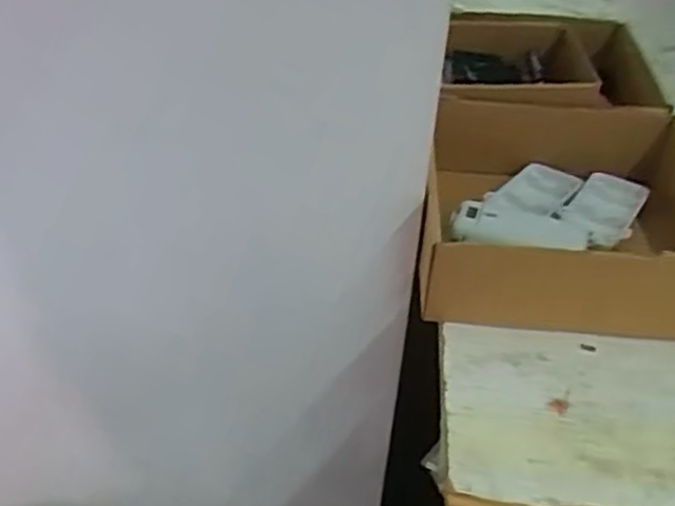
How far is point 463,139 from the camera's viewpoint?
0.682 m

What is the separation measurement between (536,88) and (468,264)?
21.1 cm

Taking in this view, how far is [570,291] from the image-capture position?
508 mm

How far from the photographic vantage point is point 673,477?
1.469ft

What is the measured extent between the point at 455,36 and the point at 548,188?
203 millimetres

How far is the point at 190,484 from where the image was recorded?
29.74 inches

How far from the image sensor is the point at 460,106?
0.639 meters

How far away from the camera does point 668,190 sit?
2.090 ft

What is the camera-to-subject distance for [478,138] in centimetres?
67.3

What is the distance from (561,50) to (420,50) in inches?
16.43

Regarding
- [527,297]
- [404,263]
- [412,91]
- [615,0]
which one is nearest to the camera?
[412,91]

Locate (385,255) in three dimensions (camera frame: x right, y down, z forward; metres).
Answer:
(0.035, 0.002, 0.582)

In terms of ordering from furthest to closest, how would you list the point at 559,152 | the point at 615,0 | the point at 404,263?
1. the point at 615,0
2. the point at 559,152
3. the point at 404,263

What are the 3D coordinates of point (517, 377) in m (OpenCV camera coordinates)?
(0.111, 0.078, 0.494)

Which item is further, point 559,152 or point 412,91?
point 559,152

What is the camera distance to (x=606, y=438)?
46.4 centimetres

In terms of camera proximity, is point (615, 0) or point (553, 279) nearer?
point (553, 279)

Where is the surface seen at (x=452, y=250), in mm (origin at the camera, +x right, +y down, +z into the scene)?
(73, -2, 499)

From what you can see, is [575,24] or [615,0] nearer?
[575,24]

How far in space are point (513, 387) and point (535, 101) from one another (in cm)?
25.6

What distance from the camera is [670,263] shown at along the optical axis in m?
0.486

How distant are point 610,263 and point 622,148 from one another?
204mm

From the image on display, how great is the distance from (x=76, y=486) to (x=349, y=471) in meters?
0.282
